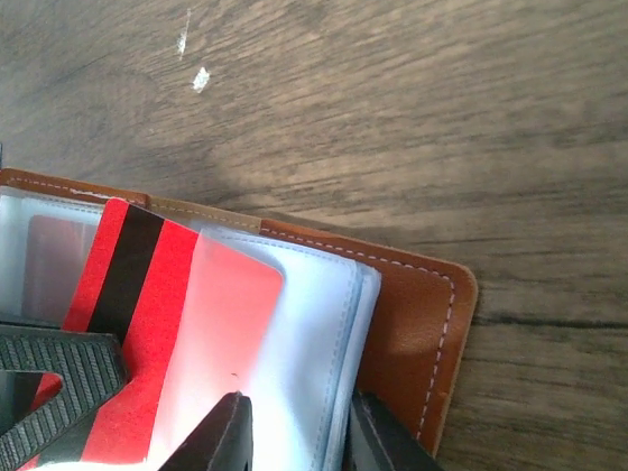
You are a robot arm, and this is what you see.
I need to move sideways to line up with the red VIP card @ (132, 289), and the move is 4 centimetres left.
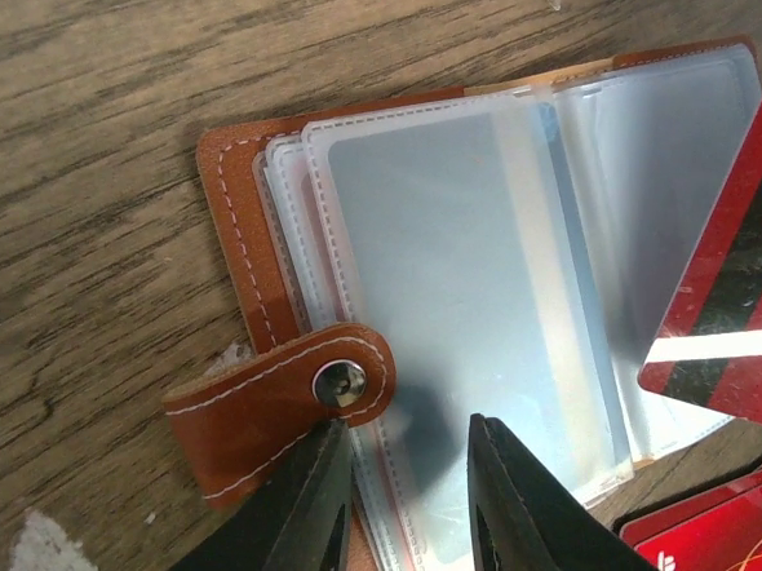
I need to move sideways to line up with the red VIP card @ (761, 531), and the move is 11 centimetres right.
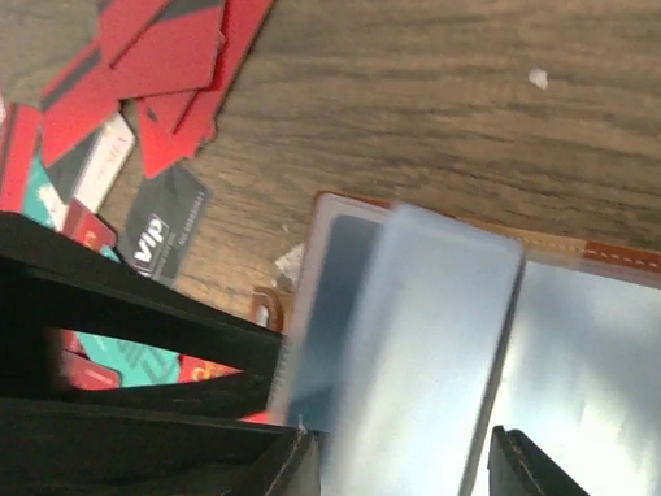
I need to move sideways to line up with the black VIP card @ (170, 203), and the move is 11 centimetres left.
